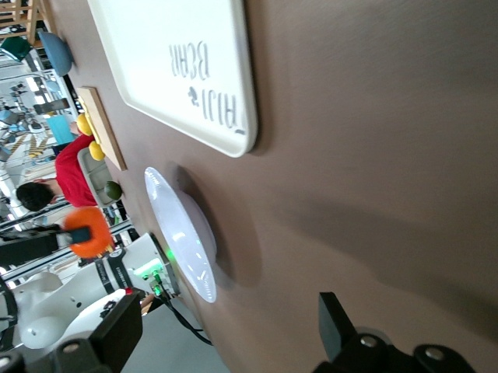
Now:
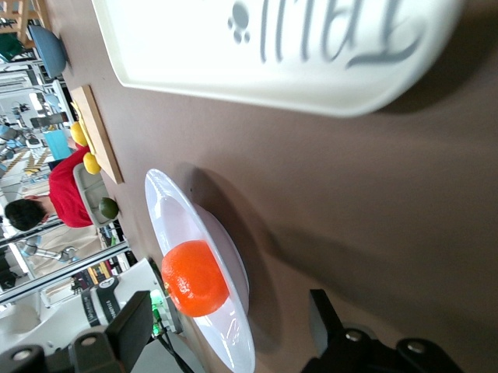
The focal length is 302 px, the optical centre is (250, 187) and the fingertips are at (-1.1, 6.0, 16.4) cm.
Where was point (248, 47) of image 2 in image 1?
[198, 109]
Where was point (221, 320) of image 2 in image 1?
[197, 267]
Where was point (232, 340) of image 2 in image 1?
[204, 280]
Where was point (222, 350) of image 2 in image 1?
[201, 289]
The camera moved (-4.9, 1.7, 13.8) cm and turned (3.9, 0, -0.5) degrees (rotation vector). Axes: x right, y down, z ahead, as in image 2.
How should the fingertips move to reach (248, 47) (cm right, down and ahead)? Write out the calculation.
Match in image 1: (198, 109)
Lens distortion: small
Without the rotation = (198, 109) rotated by (-3.9, 0, 0.5) degrees = (199, 130)
Shift in y = 130 − 47 = 83 px
Pixels from centre = 130 − 187 = -57 px
Depth = (focal length × move down − pixels from centre × move ahead) ÷ shift = (302 × 1.7 − (-57) × 13.8) ÷ 83 = (513.4 − (-786.6)) ÷ 83 = 1300 ÷ 83 = 15.7 cm
Right of the camera = (x − centre x) × depth ÷ focal length = (248 − 250) × 15.7 ÷ 302 = -0.1 cm
Down from the camera = (y − centre y) × depth ÷ focal length = (47 − 187) × 15.7 ÷ 302 = -7.3 cm
Offset = (right, down, depth) − fingertips = (-0.1, -7.3, 15.7) − (-1.1, 6.0, 16.4) = (1.0, -13.3, -0.7) cm
Would the fingertips close on that exact spot? no
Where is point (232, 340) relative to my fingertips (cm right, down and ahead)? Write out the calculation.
Match in image 1: (204, 280)
Lens distortion: small
Without the rotation = (204, 280) rotated by (-3.9, 0, 0.5) degrees = (202, 303)
Shift in y = 303 − 340 = -37 px
Pixels from centre = 303 − 187 = 116 px
Depth = (focal length × move down − pixels from centre × move ahead) ÷ shift = (302 × 1.7 − 116 × 13.8) ÷ (-37) = (513.4 − 1600.8) ÷ (-37) = -1087.4 ÷ (-37) = 29.4 cm
Right of the camera ≈ -1.8 cm
Down from the camera ≈ 15.0 cm
Offset = (right, down, depth) − fingertips = (-1.8, 15.0, 29.4) − (-1.1, 6.0, 16.4) = (-0.7, 9.0, 13.0) cm
Would the fingertips close on that exact spot? no
